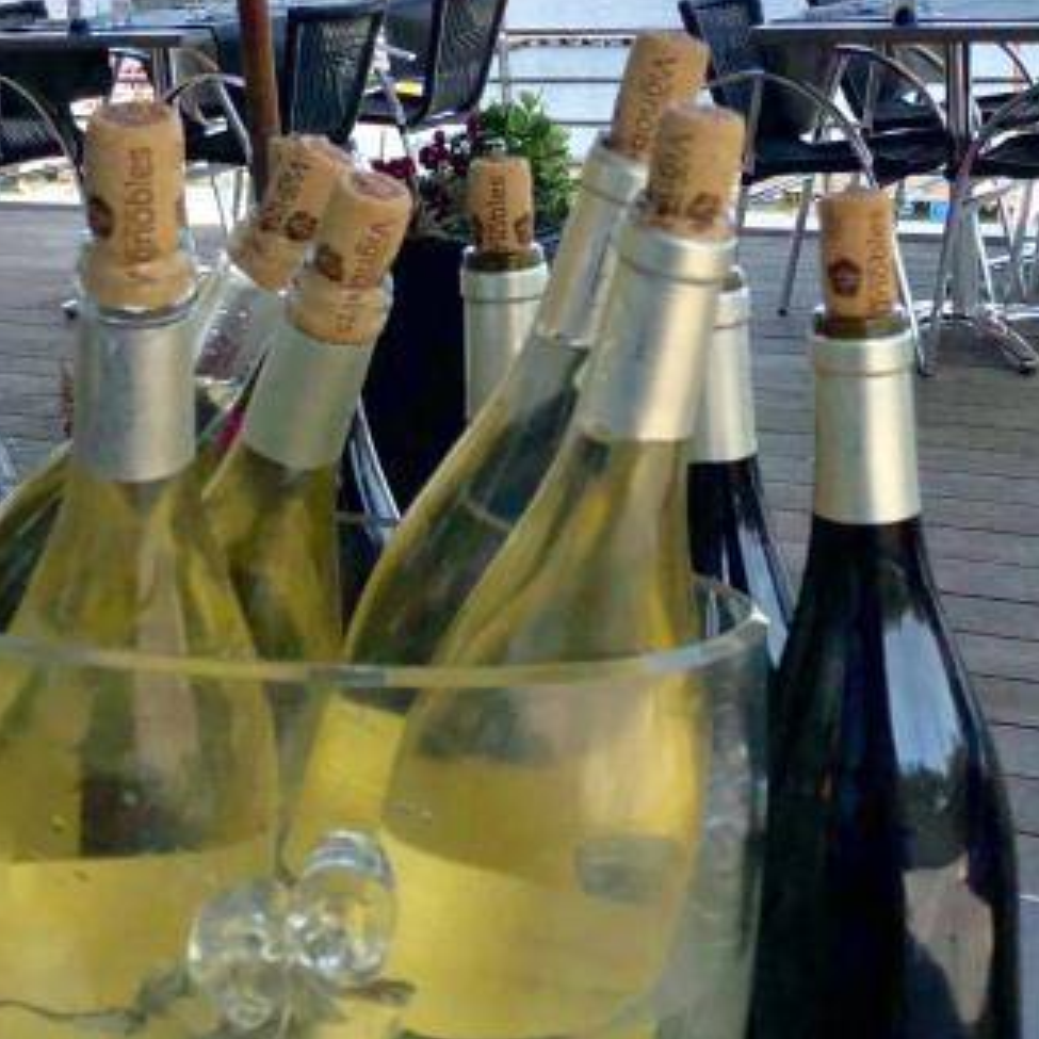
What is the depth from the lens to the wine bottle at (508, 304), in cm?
61.0
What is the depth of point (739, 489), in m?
0.628
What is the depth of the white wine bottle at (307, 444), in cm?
52.0
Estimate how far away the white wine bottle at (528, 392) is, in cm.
53.4
